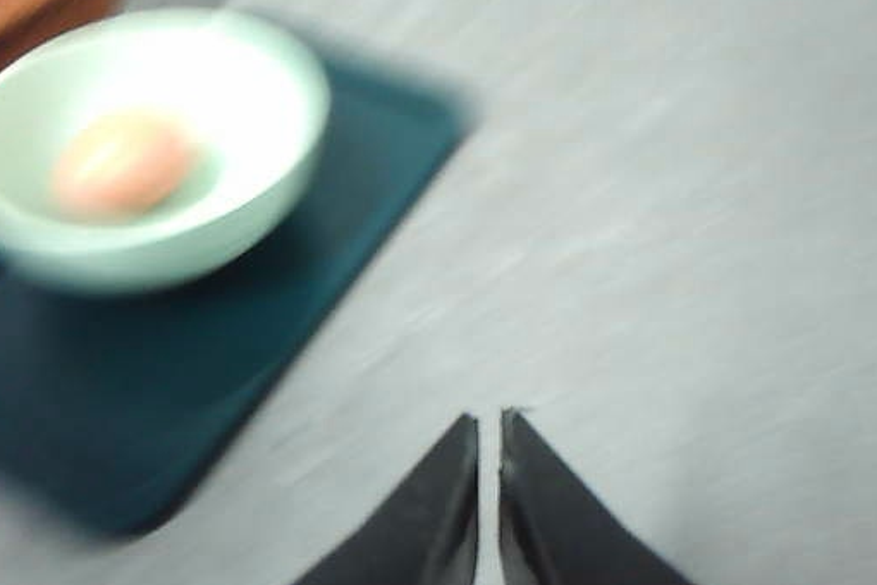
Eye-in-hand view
| the smooth tan egg span across | 2.3 in. |
| depth to the bowl at (229, 73) | 14.0 in. |
| true distance the smooth tan egg at (126, 162) to the bowl at (229, 73) | 2.5 in. |
